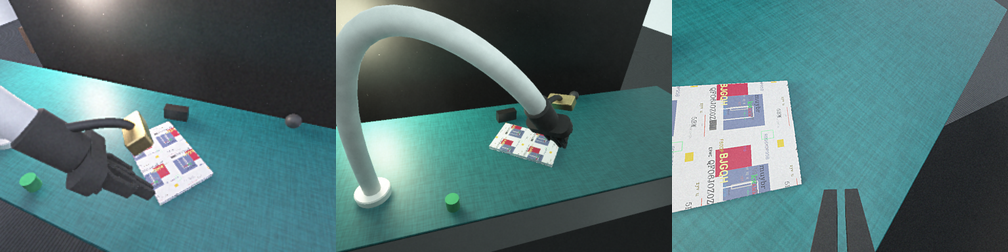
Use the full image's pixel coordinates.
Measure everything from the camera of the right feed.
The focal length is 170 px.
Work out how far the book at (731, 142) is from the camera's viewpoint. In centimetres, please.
Approximately 20.5 cm.
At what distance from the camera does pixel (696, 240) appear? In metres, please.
Approximately 0.174 m.
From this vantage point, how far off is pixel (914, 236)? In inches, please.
Approximately 22.2 in.
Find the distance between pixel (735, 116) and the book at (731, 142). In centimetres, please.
Approximately 3.5 cm.
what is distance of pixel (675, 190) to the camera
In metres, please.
Approximately 0.177 m.
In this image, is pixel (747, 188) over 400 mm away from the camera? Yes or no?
No.
